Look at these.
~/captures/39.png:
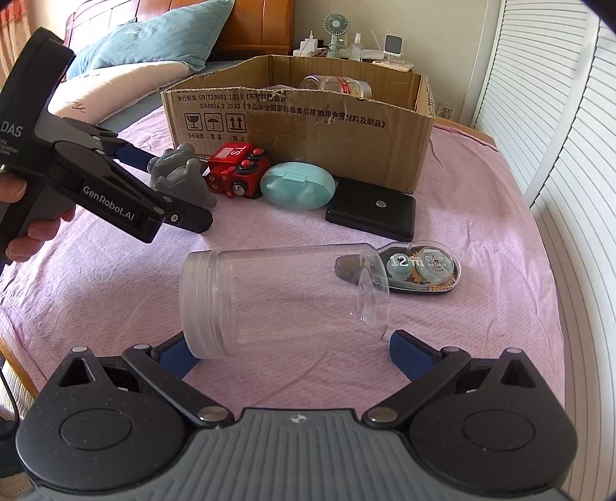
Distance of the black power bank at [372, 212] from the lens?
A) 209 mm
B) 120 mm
A
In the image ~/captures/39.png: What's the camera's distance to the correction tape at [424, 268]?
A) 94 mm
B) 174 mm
B
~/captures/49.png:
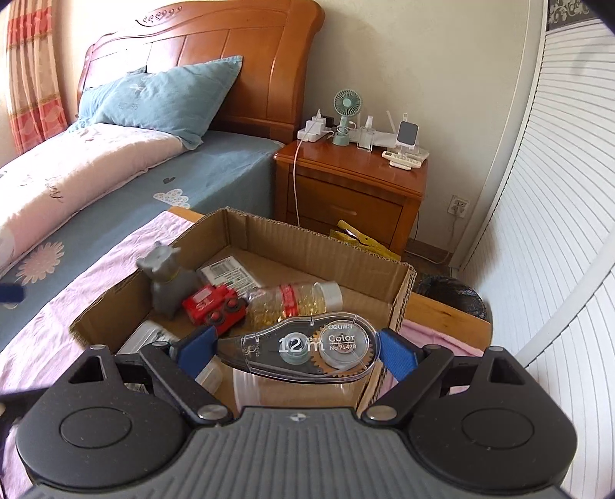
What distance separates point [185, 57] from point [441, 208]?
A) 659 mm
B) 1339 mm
B
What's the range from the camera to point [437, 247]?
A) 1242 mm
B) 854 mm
A
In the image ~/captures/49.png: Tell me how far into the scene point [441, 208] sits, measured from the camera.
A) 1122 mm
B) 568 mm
A
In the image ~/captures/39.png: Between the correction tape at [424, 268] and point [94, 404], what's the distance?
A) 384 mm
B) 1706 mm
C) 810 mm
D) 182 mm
D
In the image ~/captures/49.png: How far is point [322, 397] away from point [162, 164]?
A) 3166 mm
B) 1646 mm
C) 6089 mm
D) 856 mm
D
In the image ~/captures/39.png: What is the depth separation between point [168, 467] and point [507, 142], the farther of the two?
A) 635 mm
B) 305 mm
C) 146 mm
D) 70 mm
A
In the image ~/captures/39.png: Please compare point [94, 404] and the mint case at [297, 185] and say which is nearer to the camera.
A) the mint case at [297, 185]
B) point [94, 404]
B
